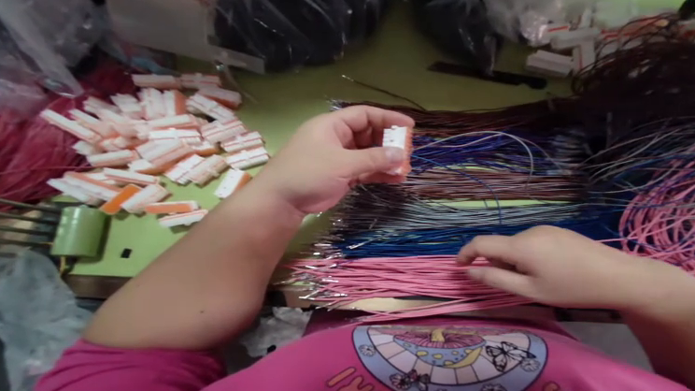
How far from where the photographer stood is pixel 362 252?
0.287m

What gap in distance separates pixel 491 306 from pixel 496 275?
3.51 inches

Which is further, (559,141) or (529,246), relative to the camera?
(559,141)

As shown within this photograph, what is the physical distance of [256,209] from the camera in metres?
0.225

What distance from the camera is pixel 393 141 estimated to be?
0.788 feet

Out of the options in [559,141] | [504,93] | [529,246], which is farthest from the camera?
[504,93]

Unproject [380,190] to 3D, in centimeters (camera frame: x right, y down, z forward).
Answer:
(3.7, -0.6, 32.6)

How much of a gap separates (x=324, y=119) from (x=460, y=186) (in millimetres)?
173

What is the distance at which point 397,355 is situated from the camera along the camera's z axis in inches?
6.45

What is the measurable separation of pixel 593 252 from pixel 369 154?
0.173m

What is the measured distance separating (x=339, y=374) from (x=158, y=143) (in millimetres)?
347

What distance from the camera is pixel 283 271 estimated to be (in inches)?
11.58

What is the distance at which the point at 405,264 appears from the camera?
10.89 inches

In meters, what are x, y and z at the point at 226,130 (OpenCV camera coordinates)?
(-0.128, -0.087, 0.377)

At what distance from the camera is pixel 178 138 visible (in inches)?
14.48

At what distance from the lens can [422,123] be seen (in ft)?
1.224

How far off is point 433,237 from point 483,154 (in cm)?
14.2

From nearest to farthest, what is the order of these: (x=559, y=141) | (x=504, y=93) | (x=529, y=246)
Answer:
(x=529, y=246) < (x=559, y=141) < (x=504, y=93)

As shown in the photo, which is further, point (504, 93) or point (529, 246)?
point (504, 93)

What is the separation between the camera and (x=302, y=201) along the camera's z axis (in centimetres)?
22.7

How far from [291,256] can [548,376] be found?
0.250 metres

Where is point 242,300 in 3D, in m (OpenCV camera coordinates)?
(-0.090, 0.118, 0.246)
